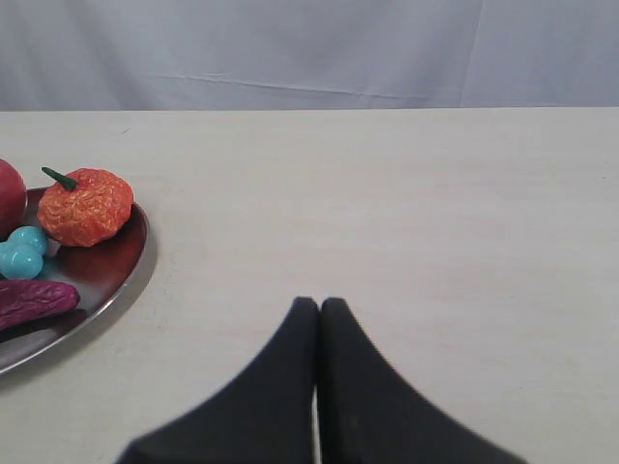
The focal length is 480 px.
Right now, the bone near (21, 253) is 36.9 cm from the gripper tips.
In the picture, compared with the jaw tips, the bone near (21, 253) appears higher.
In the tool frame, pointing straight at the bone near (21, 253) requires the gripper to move down.
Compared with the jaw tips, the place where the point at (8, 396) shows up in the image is lower.
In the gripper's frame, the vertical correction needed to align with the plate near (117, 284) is 11.5 cm down.
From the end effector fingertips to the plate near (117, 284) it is 30.8 cm.
